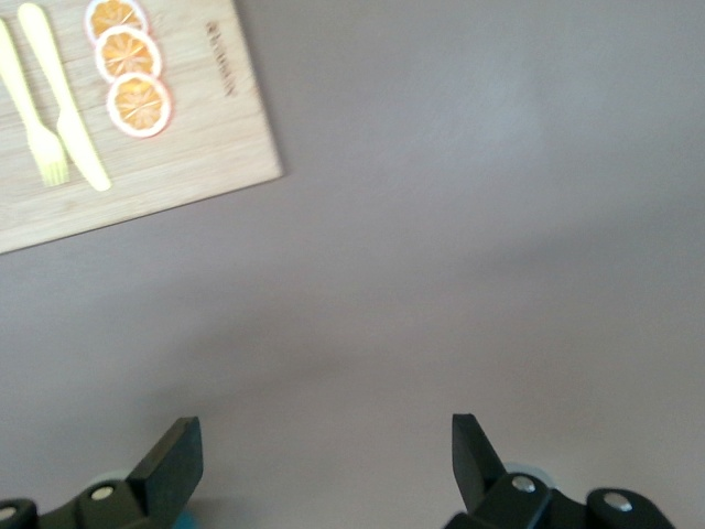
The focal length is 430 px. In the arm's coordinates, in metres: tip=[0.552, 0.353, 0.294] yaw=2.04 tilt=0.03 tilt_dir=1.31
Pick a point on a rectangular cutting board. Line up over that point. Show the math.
Rectangular cutting board: at (214, 149)
Going straight down, the gripper lands at: (336, 284)
Gap right in the image ≈ -0.117 m
Gap up in the image ≈ 0.140 m
Image right, in the arm's axes = (cos(yaw), sin(yaw)) = (cos(2.04), sin(2.04)) = (-0.452, 0.892)
Image up, in the arm's axes = (-sin(yaw), cos(yaw)) = (-0.892, -0.452)
Move = gap right × image right + gap up × image up = -0.117 × (-0.452, 0.892) + 0.140 × (-0.892, -0.452) = (-0.072, -0.168) m
New position = tip + move = (0.552, 0.353) + (-0.072, -0.168) = (0.480, 0.185) m
Length of the move = √((-0.072)² + (-0.168)²) = 0.183 m
Lined up before the move (within 0.02 m)? 0.183 ≥ 0.02, so no
